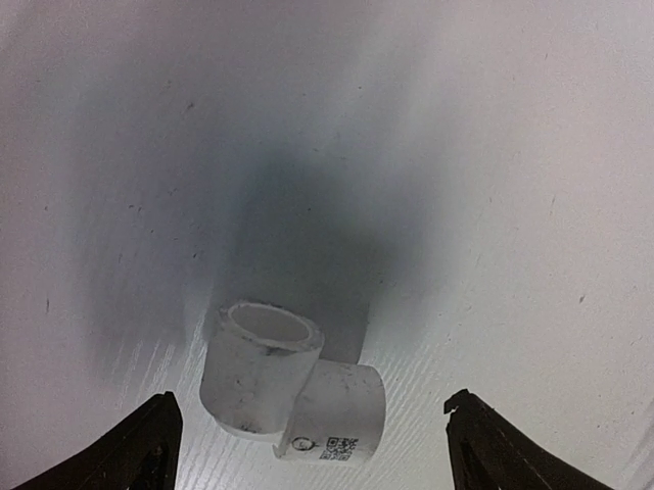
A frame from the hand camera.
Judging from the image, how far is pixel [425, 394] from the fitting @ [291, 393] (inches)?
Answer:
Roughly 3.1 in in a straight line.
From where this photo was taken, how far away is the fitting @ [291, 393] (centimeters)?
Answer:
9.1 cm from the camera.
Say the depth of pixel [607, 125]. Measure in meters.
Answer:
Its depth is about 0.130 m.
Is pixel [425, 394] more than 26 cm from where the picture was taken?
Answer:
No.
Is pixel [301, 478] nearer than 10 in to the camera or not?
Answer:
Yes.
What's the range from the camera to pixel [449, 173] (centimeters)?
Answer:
It's roughly 12.0 cm from the lens.
